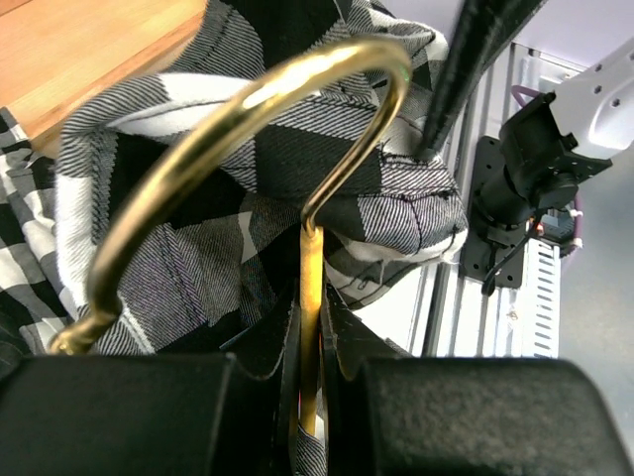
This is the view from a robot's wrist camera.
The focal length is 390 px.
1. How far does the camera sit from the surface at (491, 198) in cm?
42.8 cm
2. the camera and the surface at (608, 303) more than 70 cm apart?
no
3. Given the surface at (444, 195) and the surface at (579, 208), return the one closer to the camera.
the surface at (444, 195)
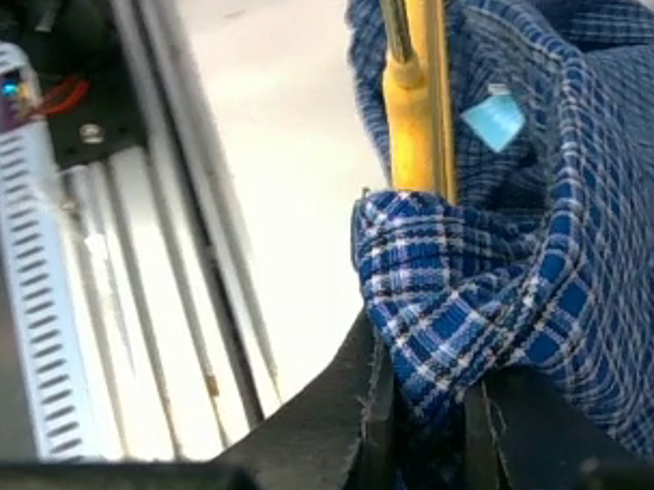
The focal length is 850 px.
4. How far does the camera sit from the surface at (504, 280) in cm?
11.2 cm
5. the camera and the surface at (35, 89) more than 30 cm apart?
yes
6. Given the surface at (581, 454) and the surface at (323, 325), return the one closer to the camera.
the surface at (581, 454)
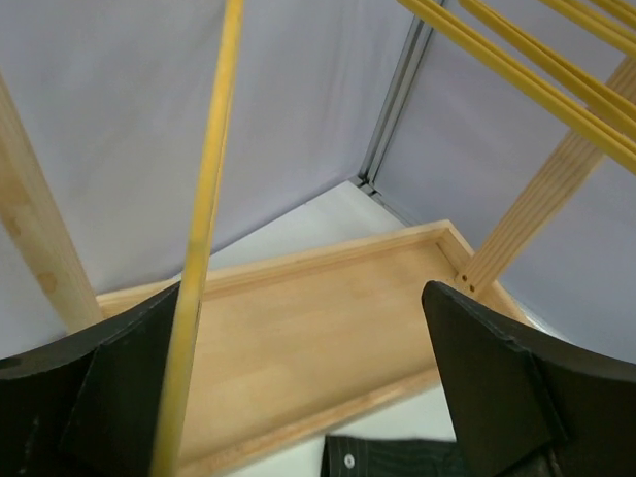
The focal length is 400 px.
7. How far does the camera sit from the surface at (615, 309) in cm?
62.7 cm
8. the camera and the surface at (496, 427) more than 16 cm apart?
no
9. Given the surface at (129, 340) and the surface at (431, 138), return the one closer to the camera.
the surface at (129, 340)
